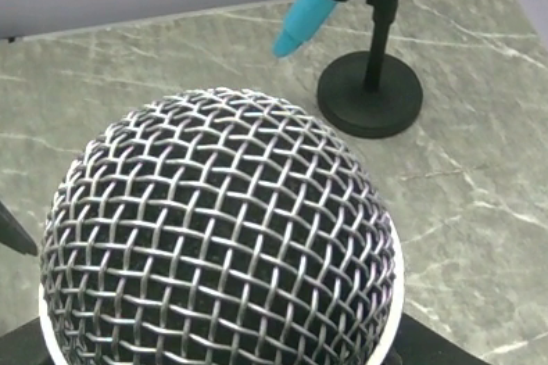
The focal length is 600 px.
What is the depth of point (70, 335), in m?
0.080
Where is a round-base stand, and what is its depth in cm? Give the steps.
Position in the image: (369, 113)
Opposite edges: (317, 95), (422, 95)
Span in the image = 422 - 317 = 105 px
Physical span ≈ 11.4 cm
Distance = focal length · physical span / span in the image = 600 · 11.4 / 105 = 65.1 cm
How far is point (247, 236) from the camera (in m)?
0.072
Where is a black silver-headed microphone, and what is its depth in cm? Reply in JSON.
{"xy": [222, 272], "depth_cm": 7.1}
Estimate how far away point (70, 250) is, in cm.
7.8
